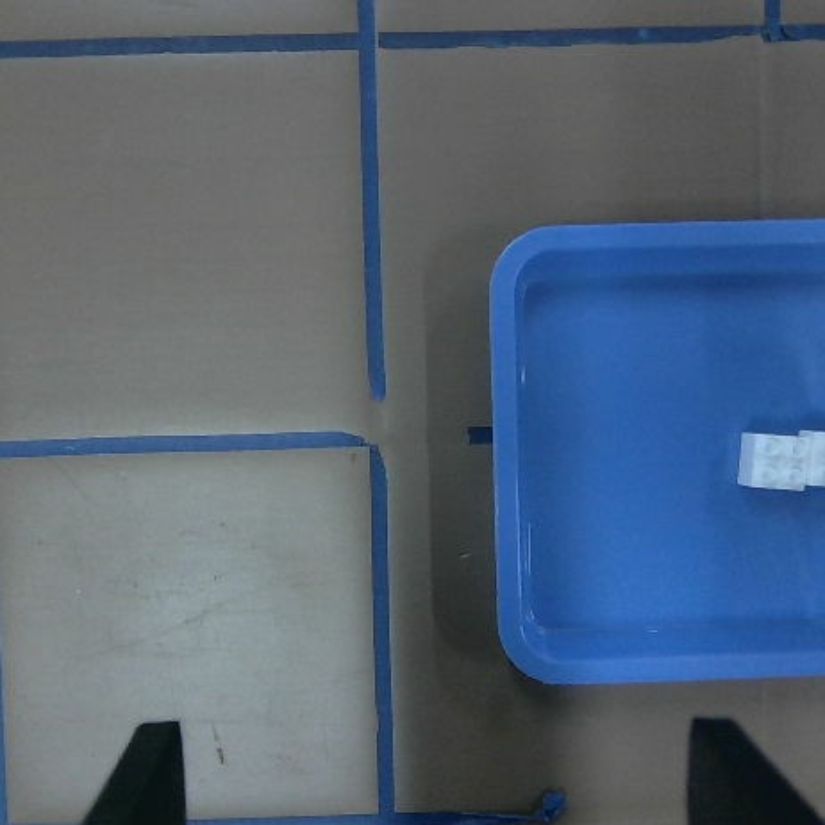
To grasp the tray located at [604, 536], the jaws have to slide right.
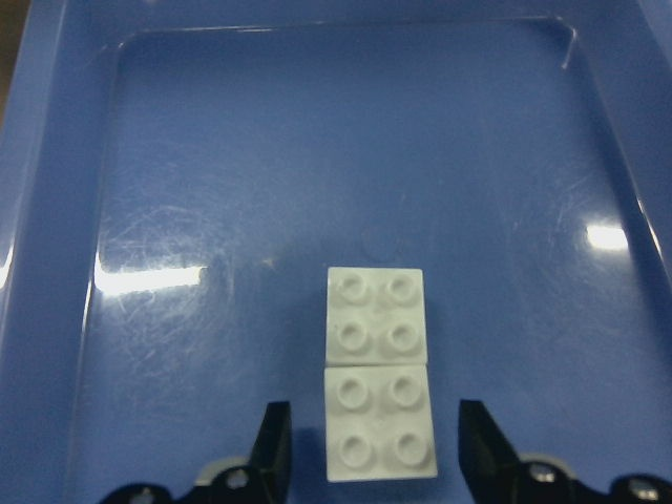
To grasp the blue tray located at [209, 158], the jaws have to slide left.
